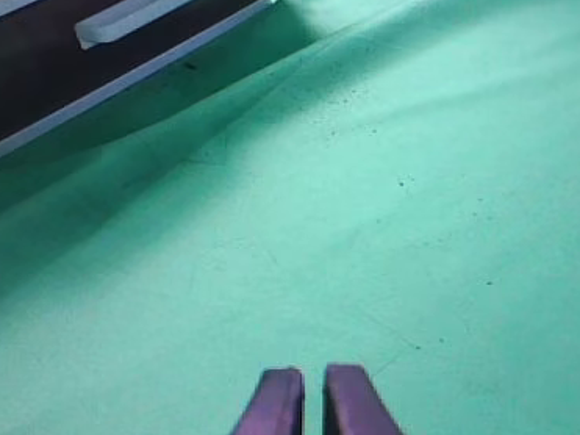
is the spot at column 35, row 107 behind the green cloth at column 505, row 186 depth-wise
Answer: yes
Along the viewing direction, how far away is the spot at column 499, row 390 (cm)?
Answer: Close to 31.2cm.
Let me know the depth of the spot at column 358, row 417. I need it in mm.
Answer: Maybe 99mm.
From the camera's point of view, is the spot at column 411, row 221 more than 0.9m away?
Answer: no
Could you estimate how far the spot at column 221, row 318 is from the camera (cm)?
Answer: Its depth is about 36.3cm.
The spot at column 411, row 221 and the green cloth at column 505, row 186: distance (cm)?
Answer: The distance is about 6.1cm.
